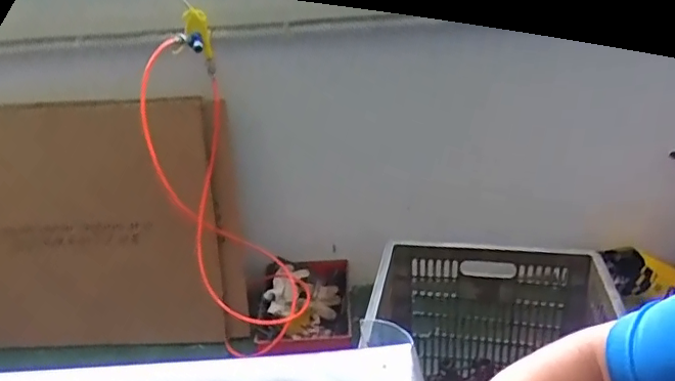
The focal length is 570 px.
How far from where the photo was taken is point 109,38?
1377 millimetres

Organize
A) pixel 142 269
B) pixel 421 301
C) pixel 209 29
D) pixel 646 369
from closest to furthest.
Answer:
pixel 646 369, pixel 209 29, pixel 421 301, pixel 142 269

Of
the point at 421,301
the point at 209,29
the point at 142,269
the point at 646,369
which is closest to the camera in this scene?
the point at 646,369

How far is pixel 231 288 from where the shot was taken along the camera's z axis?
5.528ft

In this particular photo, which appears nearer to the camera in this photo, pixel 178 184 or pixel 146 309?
pixel 178 184

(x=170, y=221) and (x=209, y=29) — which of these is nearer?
(x=209, y=29)

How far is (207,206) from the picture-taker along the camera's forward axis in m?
1.53

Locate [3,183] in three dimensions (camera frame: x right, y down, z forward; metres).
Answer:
(-0.912, -0.018, 1.549)

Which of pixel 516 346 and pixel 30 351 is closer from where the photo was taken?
pixel 516 346

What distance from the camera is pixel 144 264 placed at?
1.61 meters

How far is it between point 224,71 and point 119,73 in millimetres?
296

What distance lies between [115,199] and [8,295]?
0.50 m

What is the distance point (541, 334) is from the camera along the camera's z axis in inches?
56.07

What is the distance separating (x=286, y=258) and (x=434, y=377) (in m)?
0.58

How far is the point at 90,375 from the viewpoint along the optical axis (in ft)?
1.85

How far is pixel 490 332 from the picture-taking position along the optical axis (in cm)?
143.0

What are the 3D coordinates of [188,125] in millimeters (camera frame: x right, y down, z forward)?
(-374, -163, 1427)

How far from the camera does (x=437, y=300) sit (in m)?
1.42

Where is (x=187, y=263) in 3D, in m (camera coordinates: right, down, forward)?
(-0.418, 0.204, 1.583)

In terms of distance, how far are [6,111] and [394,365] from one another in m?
1.34

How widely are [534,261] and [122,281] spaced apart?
113.4cm

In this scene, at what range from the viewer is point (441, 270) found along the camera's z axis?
1.36 metres

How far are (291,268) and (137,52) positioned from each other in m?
0.80
